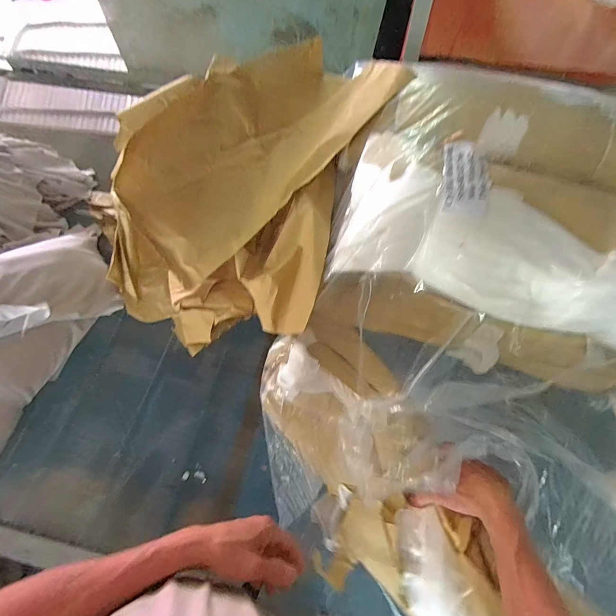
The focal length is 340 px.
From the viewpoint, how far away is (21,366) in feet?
2.09

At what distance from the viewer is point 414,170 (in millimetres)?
498

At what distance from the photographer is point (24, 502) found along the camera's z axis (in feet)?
2.08

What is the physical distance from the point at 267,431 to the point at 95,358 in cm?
41.1

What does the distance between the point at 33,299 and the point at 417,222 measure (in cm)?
69.5

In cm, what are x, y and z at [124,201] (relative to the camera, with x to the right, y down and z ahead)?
(-32.1, -18.6, 59.9)

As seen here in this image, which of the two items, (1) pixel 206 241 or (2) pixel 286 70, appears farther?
(2) pixel 286 70

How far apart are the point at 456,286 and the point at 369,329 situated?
0.473ft

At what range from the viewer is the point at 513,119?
532 mm

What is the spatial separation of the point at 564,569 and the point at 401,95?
71.0 cm

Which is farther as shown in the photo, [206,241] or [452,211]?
[206,241]

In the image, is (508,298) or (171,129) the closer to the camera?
(508,298)

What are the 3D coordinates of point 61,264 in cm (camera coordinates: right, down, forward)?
(-49.9, -8.8, 69.3)

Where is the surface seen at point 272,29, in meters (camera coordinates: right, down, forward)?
(-0.118, -0.925, 1.135)

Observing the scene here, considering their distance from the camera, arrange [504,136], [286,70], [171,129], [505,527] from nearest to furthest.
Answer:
1. [505,527]
2. [504,136]
3. [171,129]
4. [286,70]

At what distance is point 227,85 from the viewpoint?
2.155 ft

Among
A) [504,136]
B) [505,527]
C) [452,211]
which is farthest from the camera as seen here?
[504,136]

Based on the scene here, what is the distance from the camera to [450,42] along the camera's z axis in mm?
950

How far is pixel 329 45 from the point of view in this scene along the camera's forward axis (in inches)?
44.04

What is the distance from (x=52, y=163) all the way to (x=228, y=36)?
0.74 meters

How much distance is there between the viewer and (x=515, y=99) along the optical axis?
1.768 feet

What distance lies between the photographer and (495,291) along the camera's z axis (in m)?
0.48

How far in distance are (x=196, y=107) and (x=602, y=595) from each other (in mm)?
902
